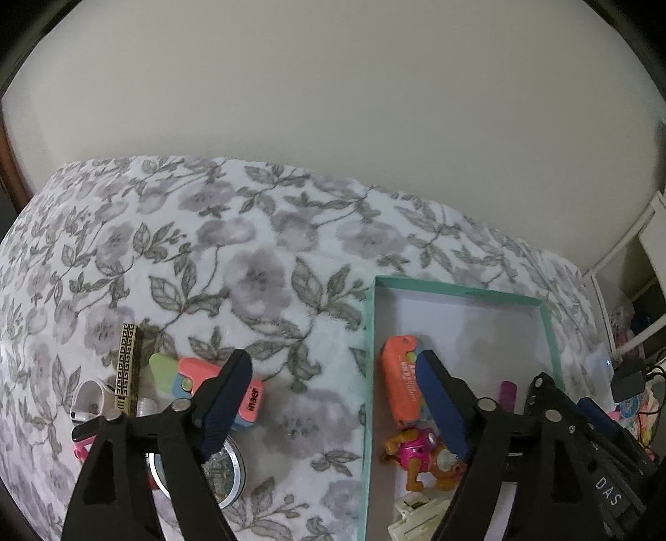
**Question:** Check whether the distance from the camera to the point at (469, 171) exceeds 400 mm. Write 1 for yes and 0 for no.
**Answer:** 0

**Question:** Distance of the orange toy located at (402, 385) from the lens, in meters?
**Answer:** Maybe 0.167 m.

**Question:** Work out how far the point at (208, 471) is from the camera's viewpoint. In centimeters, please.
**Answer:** Depth: 12.4 cm.

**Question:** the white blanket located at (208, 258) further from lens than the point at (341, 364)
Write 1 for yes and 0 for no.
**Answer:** 1

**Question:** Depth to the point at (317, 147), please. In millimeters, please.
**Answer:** It's 320 mm away.

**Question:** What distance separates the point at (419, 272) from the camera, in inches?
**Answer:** Roughly 10.4 in.

